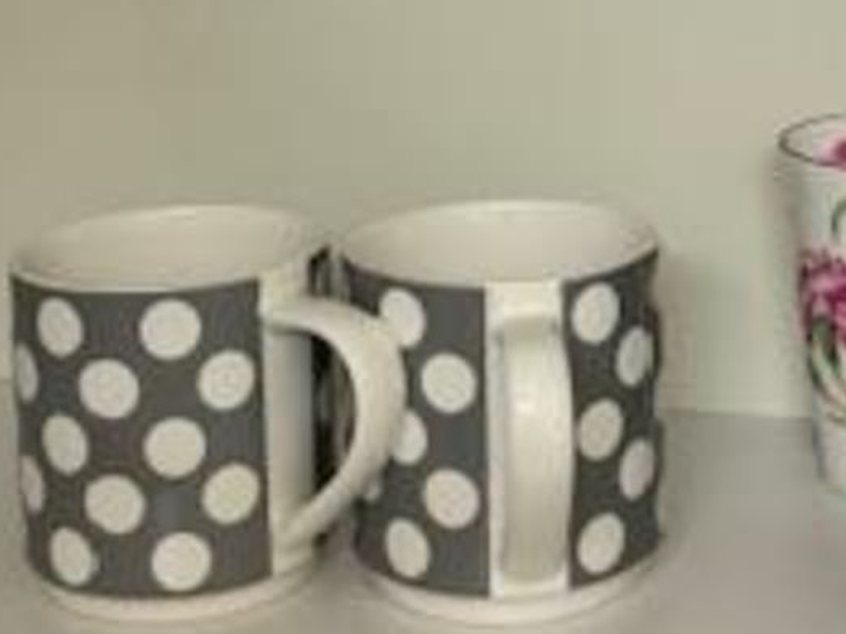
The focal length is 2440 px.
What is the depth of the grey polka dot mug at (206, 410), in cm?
62.0
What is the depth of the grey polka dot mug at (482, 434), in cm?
61.5
